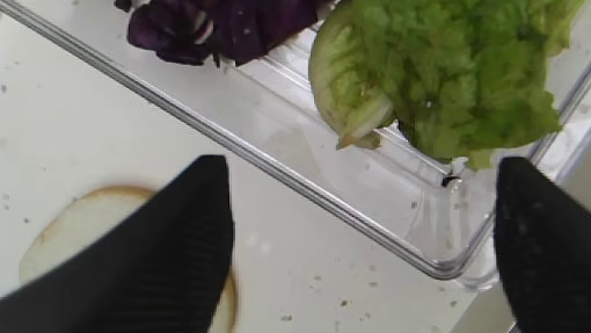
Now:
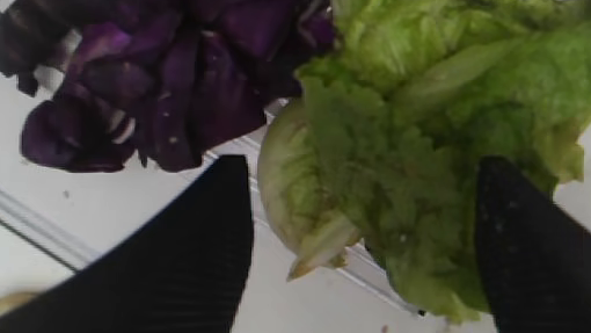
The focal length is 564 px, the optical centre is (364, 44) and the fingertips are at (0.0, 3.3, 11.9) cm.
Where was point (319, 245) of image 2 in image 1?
[361, 121]
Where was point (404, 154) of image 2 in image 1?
[429, 27]
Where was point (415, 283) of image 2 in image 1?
[439, 138]
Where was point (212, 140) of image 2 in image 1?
[276, 36]
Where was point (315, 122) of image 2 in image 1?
[360, 2]
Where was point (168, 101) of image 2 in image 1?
[242, 1]
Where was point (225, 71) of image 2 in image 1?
out of view
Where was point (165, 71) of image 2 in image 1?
out of view
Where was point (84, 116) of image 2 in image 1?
[174, 17]
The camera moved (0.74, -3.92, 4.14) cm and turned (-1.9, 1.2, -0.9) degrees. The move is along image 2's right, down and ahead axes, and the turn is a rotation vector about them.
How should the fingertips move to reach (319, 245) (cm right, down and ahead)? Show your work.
In image 1: (361, 121)
Lens distortion: small
Corrected for the turn = (361, 121) rotated by (1.9, -1.2, 0.9) degrees = (348, 102)
Parallax in y = 102 − 245 = -143 px
Pixels from centre = 102 − 44 = 58 px
Depth = (focal length × move down − pixels from centre × move ahead) / parallax = (564 × (-3.92) − 58 × 4.14) / (-143) = (-2210.88 − 240.12) / (-143) = -2451 / (-143) = 17.1 cm
Right of the camera = (x − centre x) × depth / focal length = (319 − 364) × 17.1 / 564 = -1.4 cm
Down from the camera = (y − centre y) × depth / focal length = (245 − 44) × 17.1 / 564 = 6.1 cm
From the fingertips = (right, down, depth) − fingertips = (-1.4, 6.1, 17.1) − (0.0, 3.3, 11.9) = (-1.4, 2.8, 5.2) cm
Is that point where the fingertips would close? no
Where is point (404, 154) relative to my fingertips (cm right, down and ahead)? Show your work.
In image 1: (429, 27)
Lens distortion: small
Corrected for the turn = (429, 27) rotated by (1.9, -1.2, 0.9) degrees = (418, 9)
Parallax in y = 9 − 154 = -145 px
Pixels from centre = 9 − 44 = -35 px
Depth = (focal length × move down − pixels from centre × move ahead) / parallax = (564 × (-3.92) − (-35) × 4.14) / (-145) = (-2210.88 − (-144.9)) / (-145) = -2065.98 / (-145) = 14.2 cm
Right of the camera = (x − centre x) × depth / focal length = (404 − 364) × 14.2 / 564 = 1.0 cm
Down from the camera = (y − centre y) × depth / focal length = (154 − 44) × 14.2 / 564 = 2.8 cm
From the fingertips = (right, down, depth) − fingertips = (1.0, 2.8, 14.2) − (0.0, 3.3, 11.9) = (1.0, -0.5, 2.3) cm
Is that point where the fingertips would close? no
